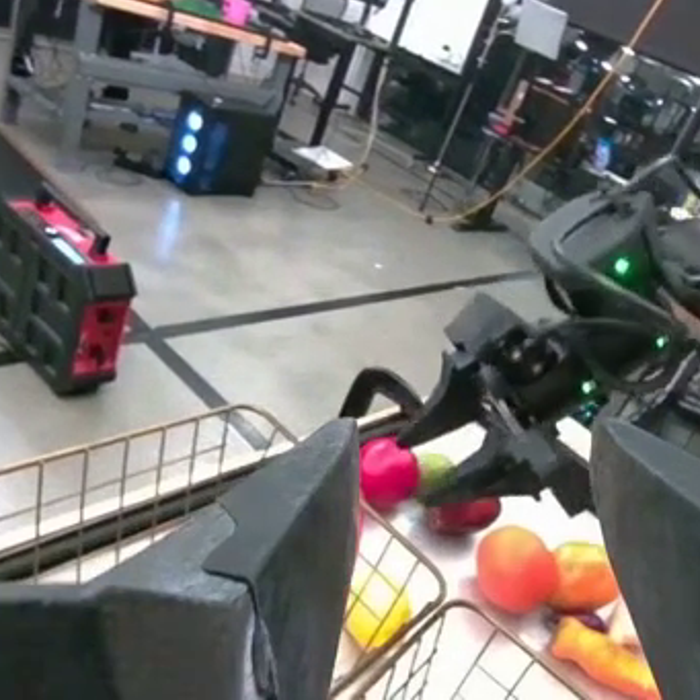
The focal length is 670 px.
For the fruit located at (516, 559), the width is 7.4 centimetres.
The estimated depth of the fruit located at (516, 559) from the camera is 60.4 centimetres.
